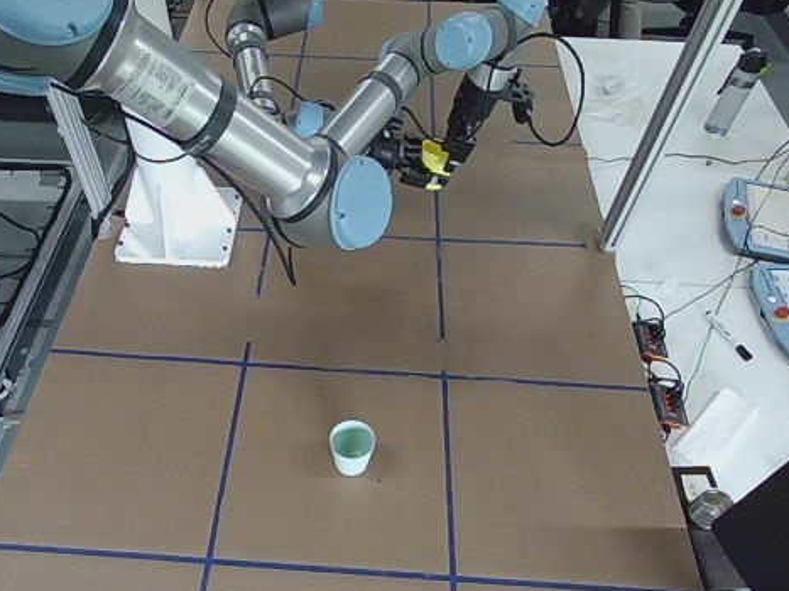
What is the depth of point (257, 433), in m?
1.161
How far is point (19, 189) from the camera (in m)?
2.689
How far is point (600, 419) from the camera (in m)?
1.180
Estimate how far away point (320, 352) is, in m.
1.271
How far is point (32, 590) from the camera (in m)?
0.996
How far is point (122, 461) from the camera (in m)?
1.126
